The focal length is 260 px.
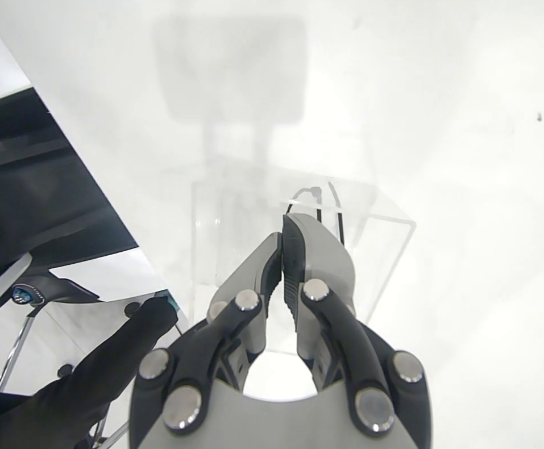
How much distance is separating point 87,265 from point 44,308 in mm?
856

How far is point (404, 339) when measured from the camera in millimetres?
190

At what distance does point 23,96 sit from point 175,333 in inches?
40.27

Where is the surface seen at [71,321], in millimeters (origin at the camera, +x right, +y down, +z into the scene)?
(-886, 432, 1157)

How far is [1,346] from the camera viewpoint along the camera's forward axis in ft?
4.204

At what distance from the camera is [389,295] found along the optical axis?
0.566 ft

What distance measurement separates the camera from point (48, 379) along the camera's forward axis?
1.356 meters

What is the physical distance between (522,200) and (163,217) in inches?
8.17

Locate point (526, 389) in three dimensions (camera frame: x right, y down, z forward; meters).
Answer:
(0.218, 0.141, 0.205)

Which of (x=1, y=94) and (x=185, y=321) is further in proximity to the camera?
(x=185, y=321)

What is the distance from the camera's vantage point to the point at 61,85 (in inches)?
5.07

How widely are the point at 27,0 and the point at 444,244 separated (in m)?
0.242

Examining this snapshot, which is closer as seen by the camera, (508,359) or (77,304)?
(508,359)

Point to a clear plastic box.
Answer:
[386, 242]

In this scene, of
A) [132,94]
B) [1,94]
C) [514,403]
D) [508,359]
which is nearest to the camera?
[132,94]

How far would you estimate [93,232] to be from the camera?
562 millimetres

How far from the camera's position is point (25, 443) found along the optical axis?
597 mm

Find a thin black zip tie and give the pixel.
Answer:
(314, 192)

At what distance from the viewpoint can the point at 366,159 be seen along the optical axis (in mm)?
134
